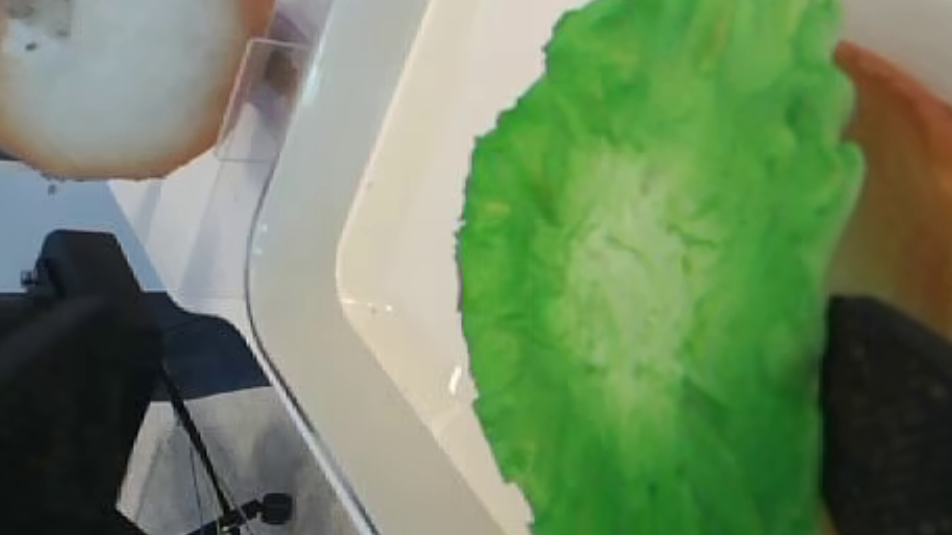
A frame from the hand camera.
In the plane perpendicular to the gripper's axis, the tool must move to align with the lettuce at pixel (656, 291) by 24 mm to the right and 5 mm up.
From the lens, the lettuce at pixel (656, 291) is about 129 mm away.
